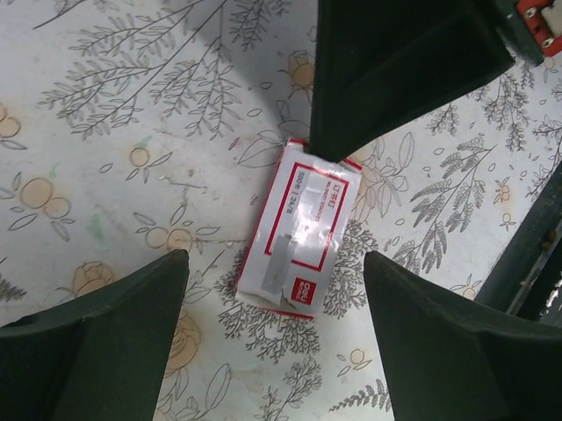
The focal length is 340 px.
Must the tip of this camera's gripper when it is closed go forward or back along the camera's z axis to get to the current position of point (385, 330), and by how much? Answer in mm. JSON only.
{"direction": "back", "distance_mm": 27}

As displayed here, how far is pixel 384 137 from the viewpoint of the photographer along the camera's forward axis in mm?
182

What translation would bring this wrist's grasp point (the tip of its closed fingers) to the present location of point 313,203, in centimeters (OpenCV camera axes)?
(1.8, -2.4, 0.3)

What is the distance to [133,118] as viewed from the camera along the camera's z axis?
151 mm

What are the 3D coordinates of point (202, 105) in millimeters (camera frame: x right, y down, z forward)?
(-38, -51, 159)

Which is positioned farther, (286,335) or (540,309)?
(540,309)

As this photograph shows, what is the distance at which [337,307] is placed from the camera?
16.8cm

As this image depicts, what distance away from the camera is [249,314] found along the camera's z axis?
0.16 m

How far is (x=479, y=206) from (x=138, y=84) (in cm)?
19.0

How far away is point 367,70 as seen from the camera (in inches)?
4.79

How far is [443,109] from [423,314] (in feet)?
0.48

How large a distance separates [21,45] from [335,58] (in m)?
0.13

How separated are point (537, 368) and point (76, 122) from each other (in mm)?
171

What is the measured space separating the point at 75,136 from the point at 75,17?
5.4 centimetres

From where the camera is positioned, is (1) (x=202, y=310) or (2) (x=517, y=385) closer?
(2) (x=517, y=385)

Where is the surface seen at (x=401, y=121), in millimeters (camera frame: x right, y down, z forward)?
(45, -36, 130)

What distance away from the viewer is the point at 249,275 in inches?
5.77

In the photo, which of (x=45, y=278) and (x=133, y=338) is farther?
(x=45, y=278)

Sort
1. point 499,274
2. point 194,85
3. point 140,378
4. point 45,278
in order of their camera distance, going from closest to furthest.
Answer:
point 140,378
point 45,278
point 194,85
point 499,274

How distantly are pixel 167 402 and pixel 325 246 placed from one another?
96 mm

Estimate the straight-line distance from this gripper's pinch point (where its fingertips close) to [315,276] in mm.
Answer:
20

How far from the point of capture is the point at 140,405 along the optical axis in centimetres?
10.1

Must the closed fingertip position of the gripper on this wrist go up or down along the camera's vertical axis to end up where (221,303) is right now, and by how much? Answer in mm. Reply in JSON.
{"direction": "down", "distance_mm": 21}

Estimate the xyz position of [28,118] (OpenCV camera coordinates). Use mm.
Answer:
(-106, -40, 141)

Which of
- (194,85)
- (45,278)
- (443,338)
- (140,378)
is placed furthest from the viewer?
(194,85)

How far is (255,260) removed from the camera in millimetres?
147

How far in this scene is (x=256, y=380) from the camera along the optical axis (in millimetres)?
155
